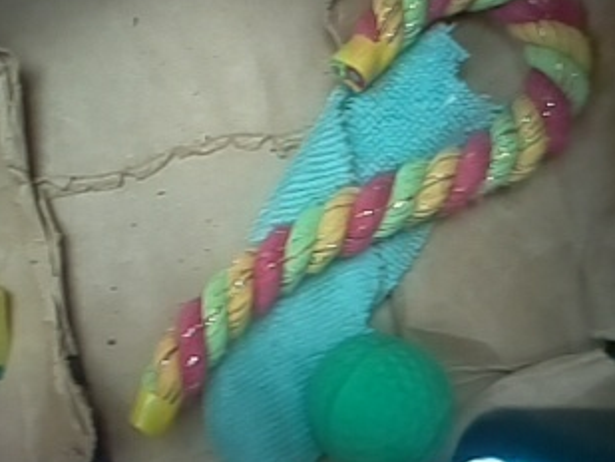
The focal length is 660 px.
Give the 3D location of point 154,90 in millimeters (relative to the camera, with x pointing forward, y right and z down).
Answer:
(194, -45, -42)

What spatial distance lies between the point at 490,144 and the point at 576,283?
0.050 metres

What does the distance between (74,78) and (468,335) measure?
0.139 m

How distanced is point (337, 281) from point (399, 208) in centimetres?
2.7

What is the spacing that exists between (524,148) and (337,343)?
74 mm

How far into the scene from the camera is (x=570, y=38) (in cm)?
18.8

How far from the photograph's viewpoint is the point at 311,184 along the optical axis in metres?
0.189

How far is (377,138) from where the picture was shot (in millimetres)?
191

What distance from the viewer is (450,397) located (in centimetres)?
18.5

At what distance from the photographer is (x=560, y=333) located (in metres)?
0.204

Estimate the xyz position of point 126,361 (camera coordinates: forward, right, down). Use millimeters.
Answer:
(190, -53, 39)

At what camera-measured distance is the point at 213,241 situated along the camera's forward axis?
196mm

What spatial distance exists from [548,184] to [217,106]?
0.099 meters

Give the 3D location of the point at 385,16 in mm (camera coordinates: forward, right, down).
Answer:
(183, 21, -58)

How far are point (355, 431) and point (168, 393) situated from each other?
5.0cm

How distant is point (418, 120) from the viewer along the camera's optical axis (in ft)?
0.628

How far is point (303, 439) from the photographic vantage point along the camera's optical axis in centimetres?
18.5

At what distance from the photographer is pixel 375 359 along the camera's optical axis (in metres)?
0.181
